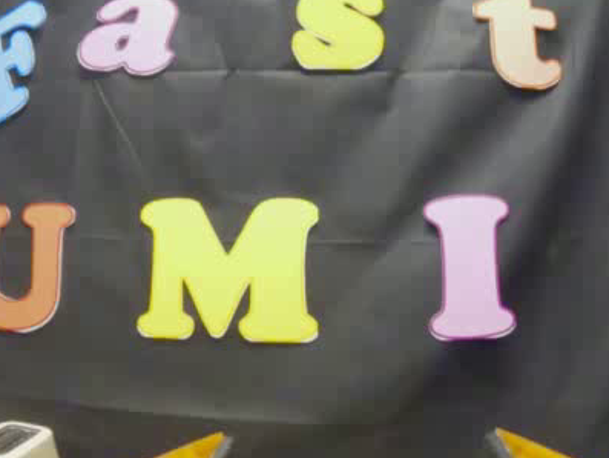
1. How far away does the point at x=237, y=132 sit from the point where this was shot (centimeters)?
I'd estimate 93.4 centimeters.
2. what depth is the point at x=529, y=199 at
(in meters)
Looks like 0.832 meters.
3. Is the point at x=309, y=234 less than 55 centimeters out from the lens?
No
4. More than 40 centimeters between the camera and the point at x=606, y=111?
Yes
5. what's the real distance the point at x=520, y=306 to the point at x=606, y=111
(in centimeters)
approx 49.0 centimeters
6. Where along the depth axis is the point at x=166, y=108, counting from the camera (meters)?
About 0.953 meters from the camera.
